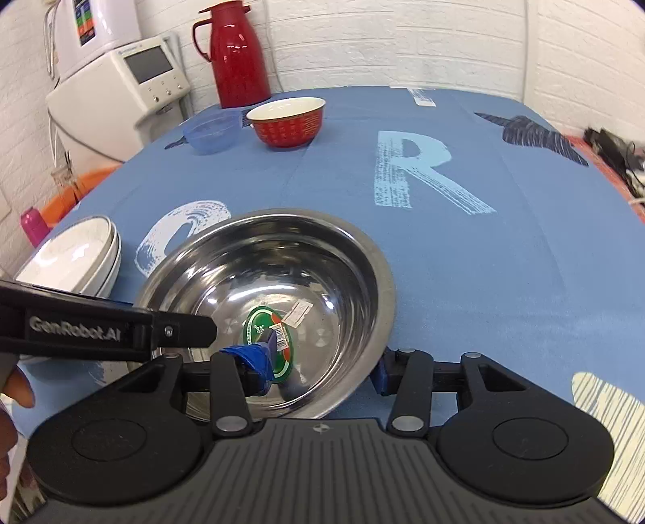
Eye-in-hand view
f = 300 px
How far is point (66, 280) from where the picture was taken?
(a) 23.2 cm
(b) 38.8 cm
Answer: a
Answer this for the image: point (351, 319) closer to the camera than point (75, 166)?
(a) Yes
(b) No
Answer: a
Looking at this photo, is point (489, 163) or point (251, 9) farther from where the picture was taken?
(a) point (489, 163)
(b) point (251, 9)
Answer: b
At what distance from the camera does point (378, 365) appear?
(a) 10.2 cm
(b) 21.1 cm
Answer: a
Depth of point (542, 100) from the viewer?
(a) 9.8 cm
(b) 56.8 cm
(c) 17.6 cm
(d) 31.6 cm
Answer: b
